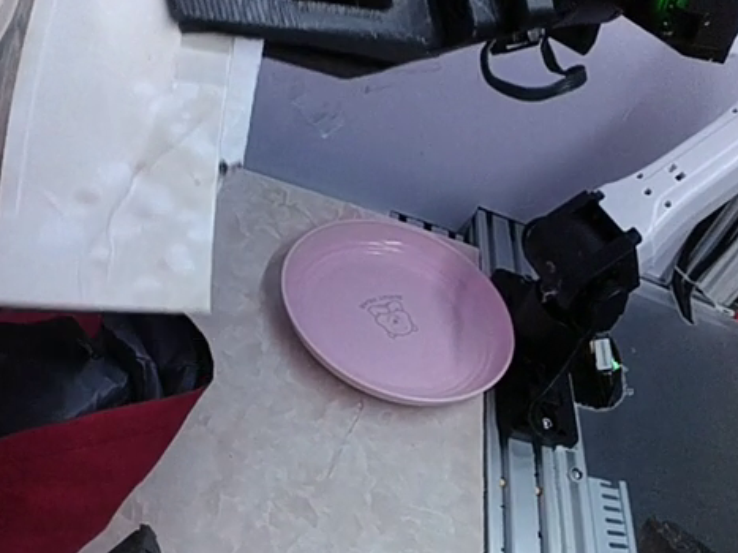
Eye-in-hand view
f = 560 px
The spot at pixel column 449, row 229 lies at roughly 27 in from the camera.
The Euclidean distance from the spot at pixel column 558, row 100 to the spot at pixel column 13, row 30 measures 21 in.
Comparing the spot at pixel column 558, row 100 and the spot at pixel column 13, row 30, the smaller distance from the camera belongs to the spot at pixel column 13, row 30.
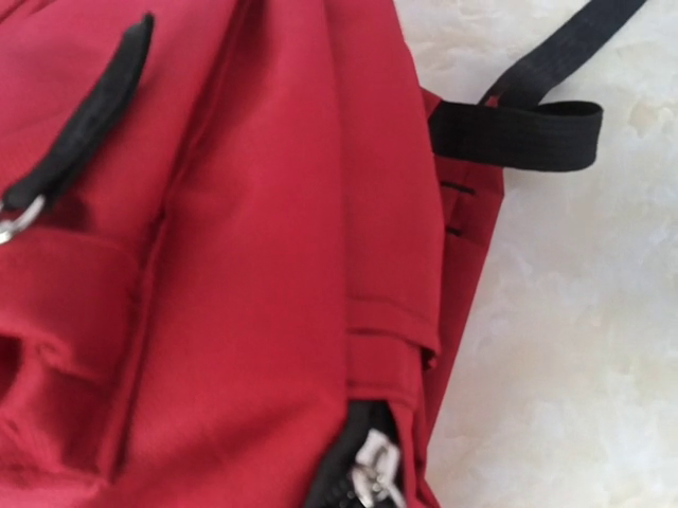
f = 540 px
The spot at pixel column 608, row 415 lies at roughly 10 in from the camera.
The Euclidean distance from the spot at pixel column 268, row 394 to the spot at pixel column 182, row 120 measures 3 in.
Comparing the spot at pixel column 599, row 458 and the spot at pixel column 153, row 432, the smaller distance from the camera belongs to the spot at pixel column 153, row 432.
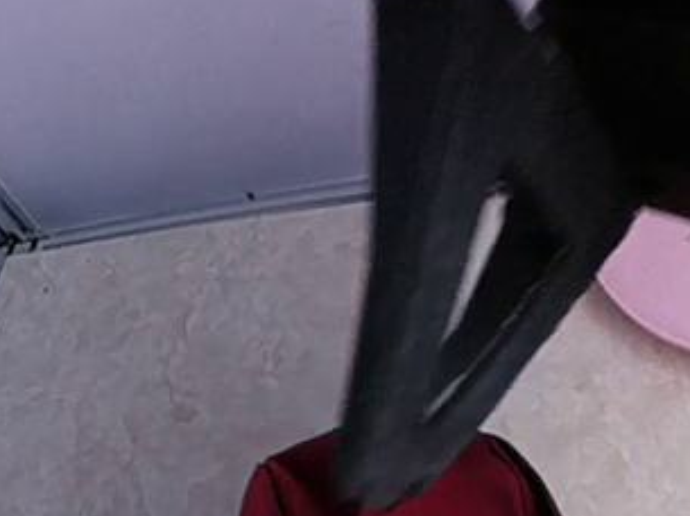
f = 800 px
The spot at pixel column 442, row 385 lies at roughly 5 in from the camera.
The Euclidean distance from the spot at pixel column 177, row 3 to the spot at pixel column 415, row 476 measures 20 in.
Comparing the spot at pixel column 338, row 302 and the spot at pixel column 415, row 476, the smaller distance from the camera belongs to the spot at pixel column 415, row 476.
